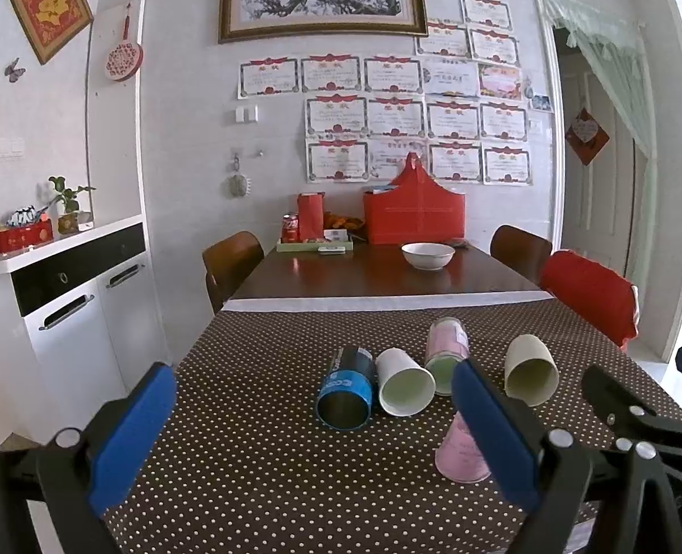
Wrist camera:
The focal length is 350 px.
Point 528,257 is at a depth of 1158 mm.
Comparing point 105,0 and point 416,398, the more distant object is point 105,0.
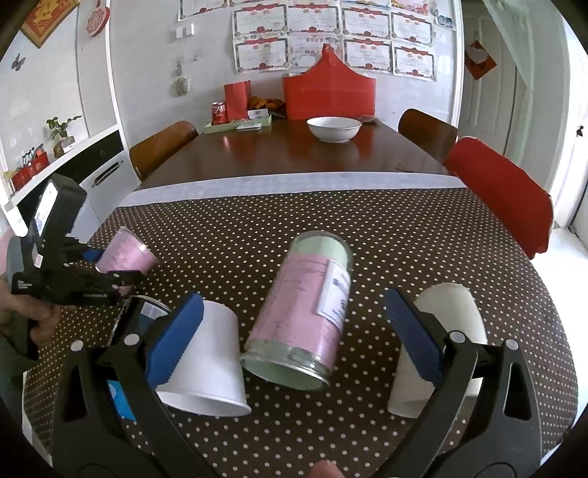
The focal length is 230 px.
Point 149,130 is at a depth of 1102 mm.
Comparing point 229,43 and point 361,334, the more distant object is point 229,43.
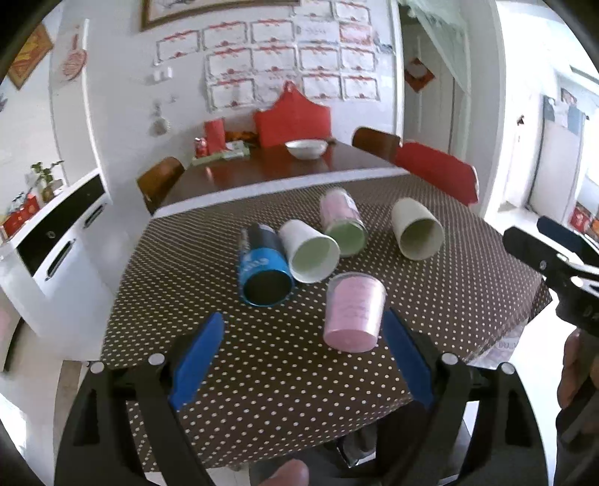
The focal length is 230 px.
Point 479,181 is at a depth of 1694 mm.
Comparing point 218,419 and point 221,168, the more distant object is point 221,168.
